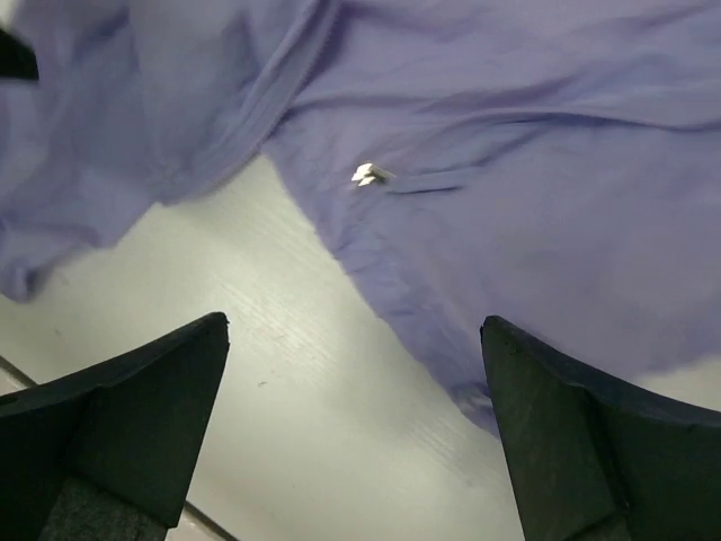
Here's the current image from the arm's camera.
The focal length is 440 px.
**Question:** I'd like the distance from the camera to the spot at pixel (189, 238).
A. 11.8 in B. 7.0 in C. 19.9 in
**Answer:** A. 11.8 in

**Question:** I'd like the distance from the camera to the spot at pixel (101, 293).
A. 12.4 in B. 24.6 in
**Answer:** A. 12.4 in

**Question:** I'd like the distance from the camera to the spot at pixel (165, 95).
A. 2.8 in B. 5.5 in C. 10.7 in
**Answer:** C. 10.7 in

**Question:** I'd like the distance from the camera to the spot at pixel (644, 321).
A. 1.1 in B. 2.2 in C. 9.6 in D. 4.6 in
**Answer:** C. 9.6 in

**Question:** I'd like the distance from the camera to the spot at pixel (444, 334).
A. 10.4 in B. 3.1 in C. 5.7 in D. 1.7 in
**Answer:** A. 10.4 in

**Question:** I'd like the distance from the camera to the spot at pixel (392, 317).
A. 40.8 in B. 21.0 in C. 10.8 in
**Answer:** C. 10.8 in

